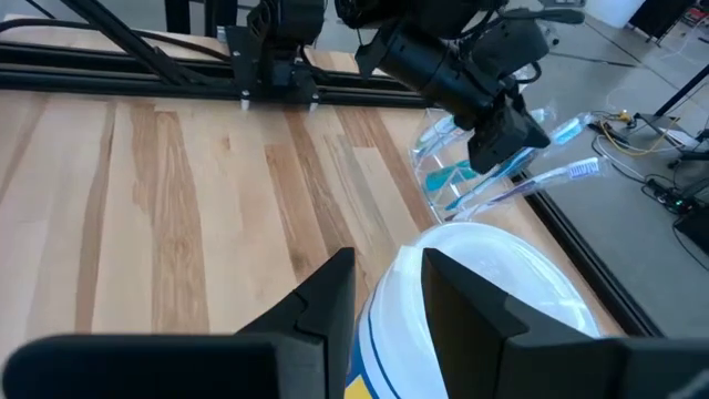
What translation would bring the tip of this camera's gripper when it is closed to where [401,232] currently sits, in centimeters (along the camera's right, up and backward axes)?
(5.0, -2.2, -35.3)

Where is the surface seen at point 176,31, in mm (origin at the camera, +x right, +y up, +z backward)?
(-640, 609, -1285)

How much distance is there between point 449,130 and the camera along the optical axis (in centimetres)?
51.9

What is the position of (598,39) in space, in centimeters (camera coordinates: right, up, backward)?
(335.0, 221.5, -489.1)

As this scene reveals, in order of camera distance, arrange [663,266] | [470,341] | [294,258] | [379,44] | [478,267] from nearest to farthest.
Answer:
[470,341], [478,267], [379,44], [294,258], [663,266]

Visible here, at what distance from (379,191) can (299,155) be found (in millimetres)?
121

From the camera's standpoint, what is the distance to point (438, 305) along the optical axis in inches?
3.47

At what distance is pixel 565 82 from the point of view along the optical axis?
3495 mm

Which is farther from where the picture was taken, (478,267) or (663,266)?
(663,266)

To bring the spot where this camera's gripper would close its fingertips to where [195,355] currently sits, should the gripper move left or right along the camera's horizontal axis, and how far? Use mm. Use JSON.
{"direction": "left", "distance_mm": 26}

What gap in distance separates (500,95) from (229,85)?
0.376 metres

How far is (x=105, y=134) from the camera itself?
16.85 inches

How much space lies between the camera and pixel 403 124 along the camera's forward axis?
627 millimetres

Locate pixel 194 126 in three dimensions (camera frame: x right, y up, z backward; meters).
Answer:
(-0.213, 0.098, -0.477)

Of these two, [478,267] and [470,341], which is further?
[478,267]

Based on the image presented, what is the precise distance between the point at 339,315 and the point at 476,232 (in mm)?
135

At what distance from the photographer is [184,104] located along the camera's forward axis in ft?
1.642

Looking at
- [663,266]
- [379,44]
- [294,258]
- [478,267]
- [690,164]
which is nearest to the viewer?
[478,267]

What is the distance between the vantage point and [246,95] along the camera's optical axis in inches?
20.32

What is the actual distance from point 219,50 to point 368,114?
275 millimetres

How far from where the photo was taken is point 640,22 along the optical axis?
16.090ft

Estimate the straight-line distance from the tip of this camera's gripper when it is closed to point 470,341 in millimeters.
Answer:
41

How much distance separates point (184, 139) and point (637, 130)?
13.045 ft

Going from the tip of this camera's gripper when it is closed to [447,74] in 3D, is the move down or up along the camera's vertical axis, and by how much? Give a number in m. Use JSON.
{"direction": "up", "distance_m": 0.138}

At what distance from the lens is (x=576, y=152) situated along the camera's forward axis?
2.675m

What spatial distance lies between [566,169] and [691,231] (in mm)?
2705

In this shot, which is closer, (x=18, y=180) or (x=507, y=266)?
(x=507, y=266)
